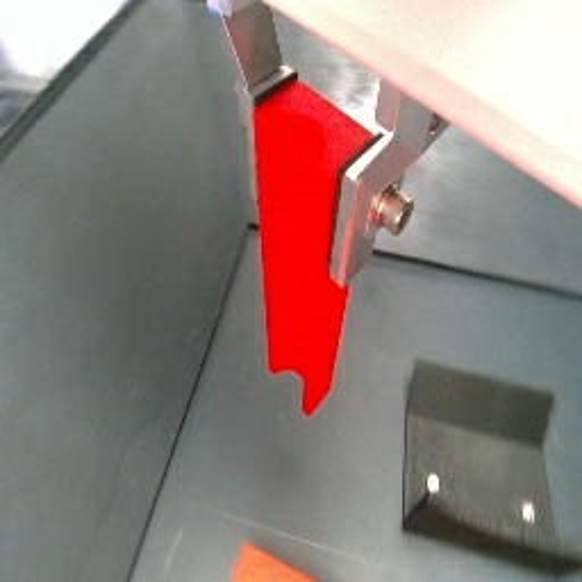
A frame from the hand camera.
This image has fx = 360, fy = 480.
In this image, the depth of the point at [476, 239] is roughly 40.3cm.
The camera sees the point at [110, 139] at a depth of 33.8cm.
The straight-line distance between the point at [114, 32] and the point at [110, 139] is 10.0cm.
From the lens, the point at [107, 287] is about 31.0cm away.
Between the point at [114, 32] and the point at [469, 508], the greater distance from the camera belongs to the point at [114, 32].
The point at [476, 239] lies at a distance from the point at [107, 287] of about 38.7cm.
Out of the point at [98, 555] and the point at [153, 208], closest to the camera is the point at [98, 555].
